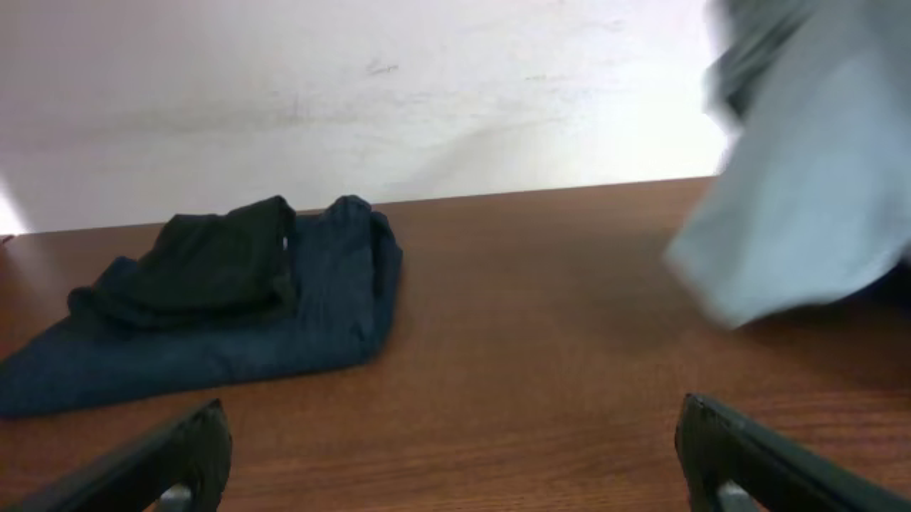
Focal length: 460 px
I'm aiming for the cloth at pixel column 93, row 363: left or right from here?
left
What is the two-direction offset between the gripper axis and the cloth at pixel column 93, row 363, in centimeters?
left 25.6 centimetres, then down 13.7 centimetres
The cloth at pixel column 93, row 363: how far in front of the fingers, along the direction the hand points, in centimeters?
approx. 18.4 centimetres
